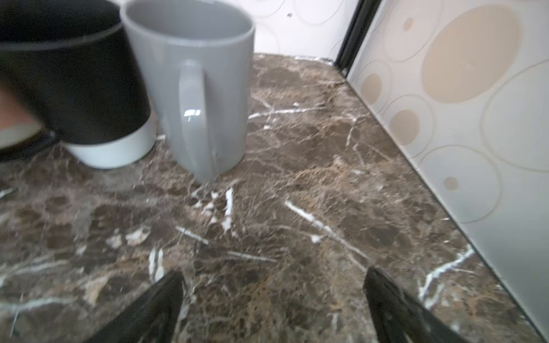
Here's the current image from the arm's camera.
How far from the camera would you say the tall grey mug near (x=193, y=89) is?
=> 103 millimeters
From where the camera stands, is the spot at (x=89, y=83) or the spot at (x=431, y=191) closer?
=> the spot at (x=89, y=83)
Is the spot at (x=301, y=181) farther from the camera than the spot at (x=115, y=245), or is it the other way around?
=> the spot at (x=301, y=181)
